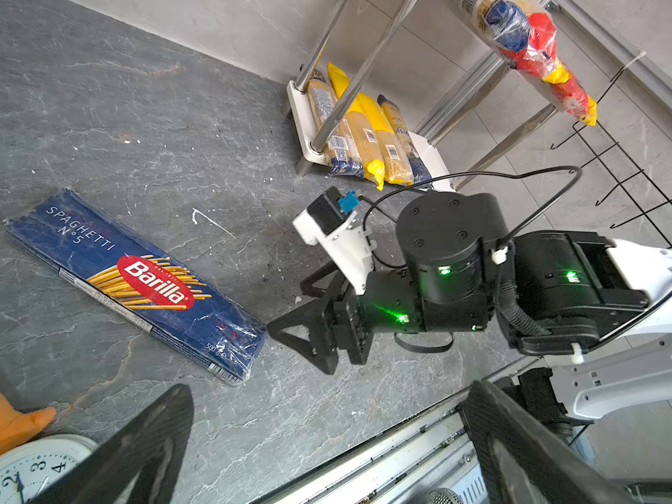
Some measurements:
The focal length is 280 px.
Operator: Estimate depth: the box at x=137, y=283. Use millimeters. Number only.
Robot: 285
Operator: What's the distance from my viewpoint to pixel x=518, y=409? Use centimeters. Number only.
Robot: 7.8
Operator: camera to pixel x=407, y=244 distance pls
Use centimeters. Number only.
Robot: 19.4
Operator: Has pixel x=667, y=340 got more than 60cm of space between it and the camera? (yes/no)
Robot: No
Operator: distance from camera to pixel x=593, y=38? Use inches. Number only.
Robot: 25.5
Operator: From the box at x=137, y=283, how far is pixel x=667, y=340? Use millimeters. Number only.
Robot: 594
